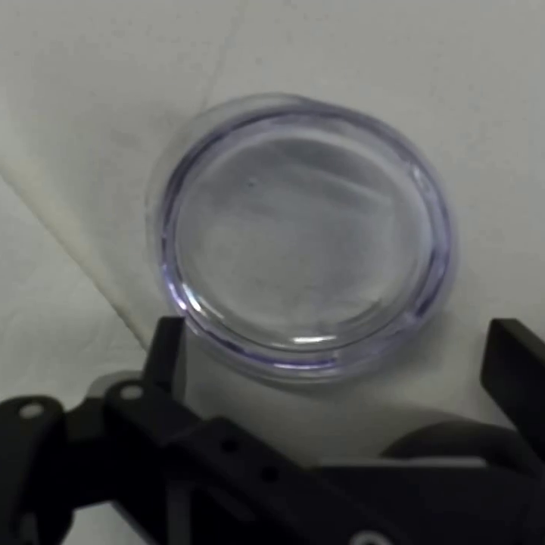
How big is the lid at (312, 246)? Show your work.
Real size ≈ 8.7 cm
Opposite edges: (163, 194), (446, 294)
Apparent size = √((446 − 163)² + (294 − 194)²) = 300 px
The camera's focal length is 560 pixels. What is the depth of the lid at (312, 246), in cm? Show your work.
Depth = focal length × real size ÷ apparent size = 560 × 8.7 ÷ 300 = 16.2 cm
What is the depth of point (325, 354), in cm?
17.2
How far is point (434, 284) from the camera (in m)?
0.163
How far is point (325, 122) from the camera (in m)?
0.147
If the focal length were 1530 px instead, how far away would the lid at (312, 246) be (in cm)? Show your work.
Depth = focal length × real size ÷ apparent size = 1530 × 8.7 ÷ 300 = 44.4 cm
